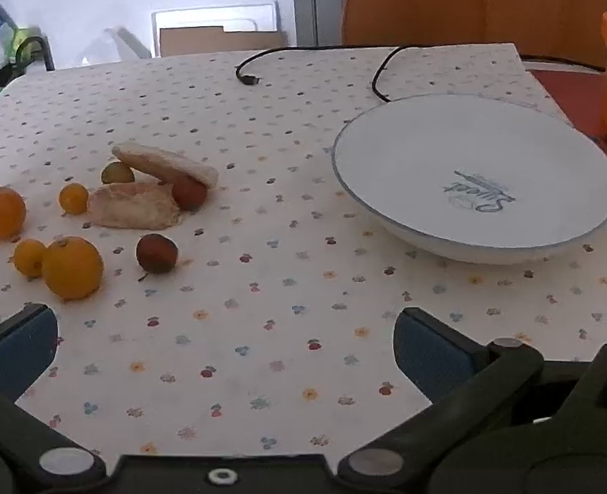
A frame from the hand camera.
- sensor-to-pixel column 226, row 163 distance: 0.43 m
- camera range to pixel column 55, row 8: 1.73 m
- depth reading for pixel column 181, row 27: 1.74 m
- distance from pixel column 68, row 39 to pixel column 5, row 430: 2.13 m
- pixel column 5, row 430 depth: 0.06 m
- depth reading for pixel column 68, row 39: 1.81 m
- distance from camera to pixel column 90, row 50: 1.65 m
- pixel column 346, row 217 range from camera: 0.37 m
